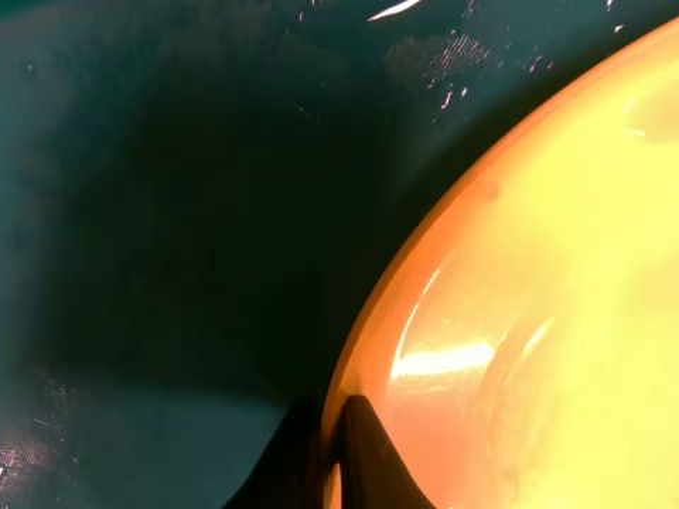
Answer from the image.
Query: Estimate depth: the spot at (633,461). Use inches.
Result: Estimated at 4 in.
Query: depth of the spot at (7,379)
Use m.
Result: About 0.09 m.
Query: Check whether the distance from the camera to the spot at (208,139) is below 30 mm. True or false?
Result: false
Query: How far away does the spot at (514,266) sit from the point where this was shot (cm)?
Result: Around 9 cm.
